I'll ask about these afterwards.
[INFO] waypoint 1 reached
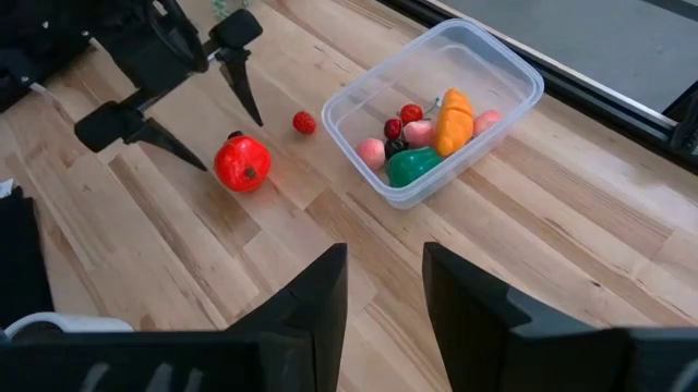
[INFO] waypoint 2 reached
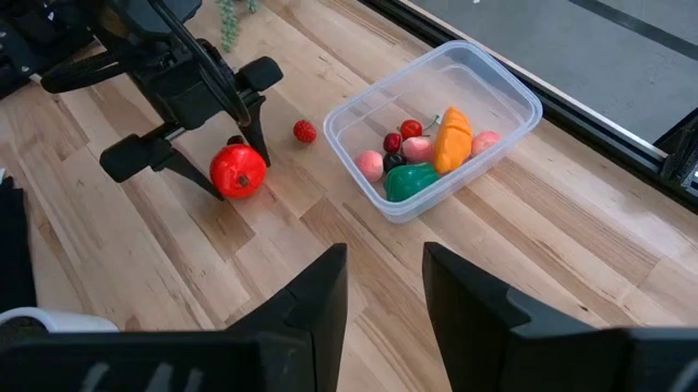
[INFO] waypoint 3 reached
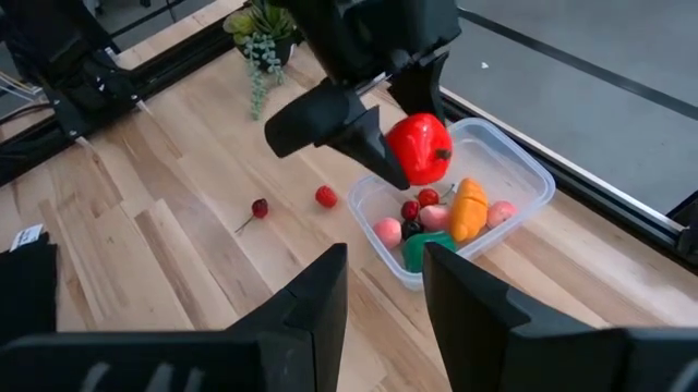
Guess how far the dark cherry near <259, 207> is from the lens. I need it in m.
0.440 metres
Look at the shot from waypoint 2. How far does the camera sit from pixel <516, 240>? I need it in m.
0.348 metres
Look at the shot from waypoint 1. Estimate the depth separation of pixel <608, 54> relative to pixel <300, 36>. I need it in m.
0.979 metres
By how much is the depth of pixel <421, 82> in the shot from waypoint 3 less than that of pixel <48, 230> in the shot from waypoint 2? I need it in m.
0.120 metres
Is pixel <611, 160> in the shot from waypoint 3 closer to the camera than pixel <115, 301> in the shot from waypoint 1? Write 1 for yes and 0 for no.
0
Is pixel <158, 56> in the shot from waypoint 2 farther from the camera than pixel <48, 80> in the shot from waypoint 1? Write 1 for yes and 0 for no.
0
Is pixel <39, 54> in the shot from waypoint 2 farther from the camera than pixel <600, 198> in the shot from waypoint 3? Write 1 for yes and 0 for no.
1
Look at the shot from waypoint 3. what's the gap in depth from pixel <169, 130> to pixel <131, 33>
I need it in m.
1.874 metres
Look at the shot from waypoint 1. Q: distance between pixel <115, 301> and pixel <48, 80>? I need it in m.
0.398 metres
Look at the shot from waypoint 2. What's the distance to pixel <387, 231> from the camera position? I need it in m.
0.368 metres
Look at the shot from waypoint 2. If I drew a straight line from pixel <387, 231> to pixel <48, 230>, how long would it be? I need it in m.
0.406 metres
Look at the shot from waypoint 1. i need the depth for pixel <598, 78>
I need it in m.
1.428 metres
